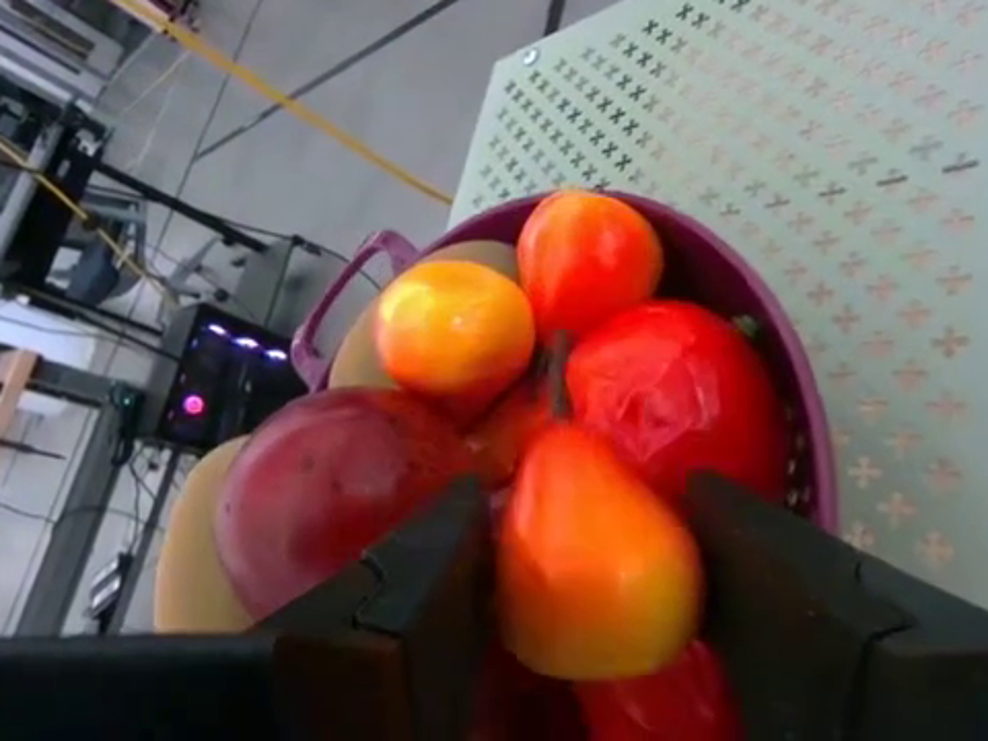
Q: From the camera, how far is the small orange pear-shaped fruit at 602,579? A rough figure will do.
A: Looks like 3 in.
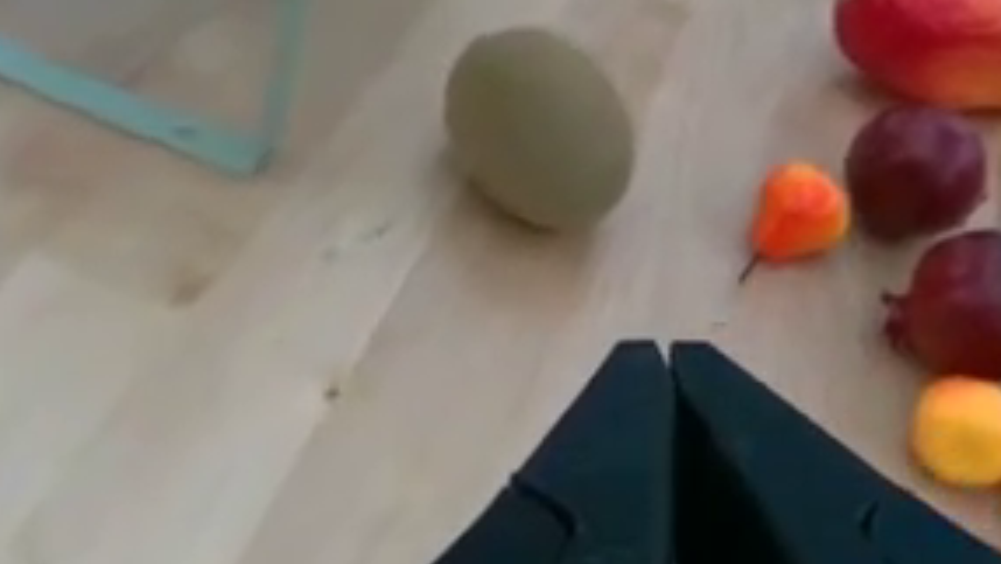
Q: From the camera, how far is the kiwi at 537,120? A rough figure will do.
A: Looks like 14 in.
